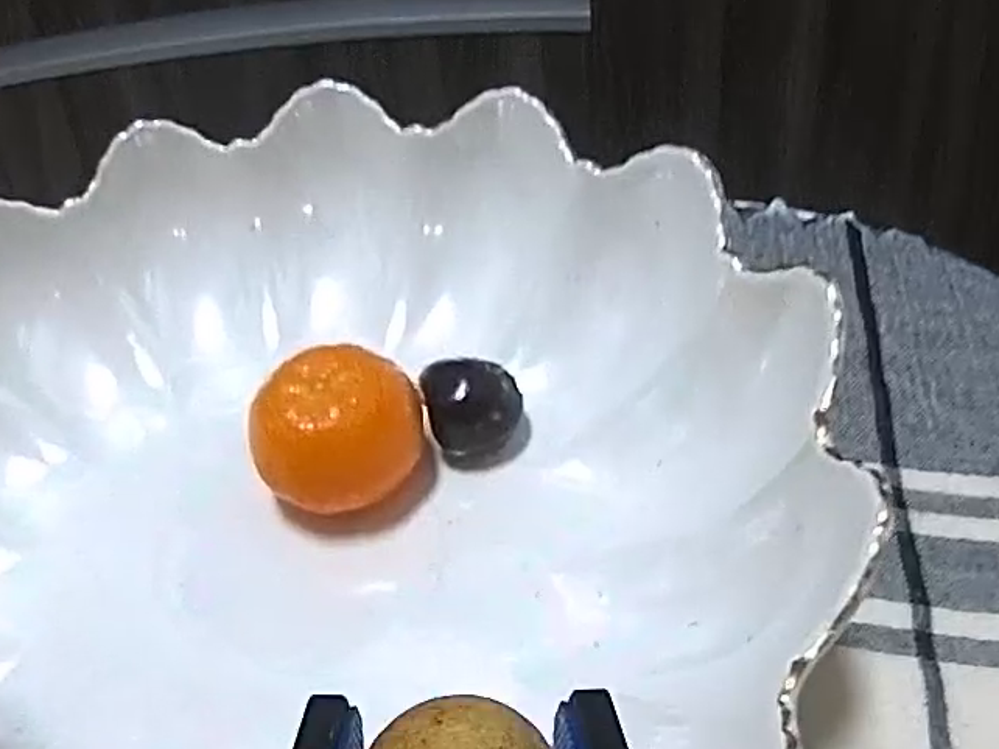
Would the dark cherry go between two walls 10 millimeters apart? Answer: no
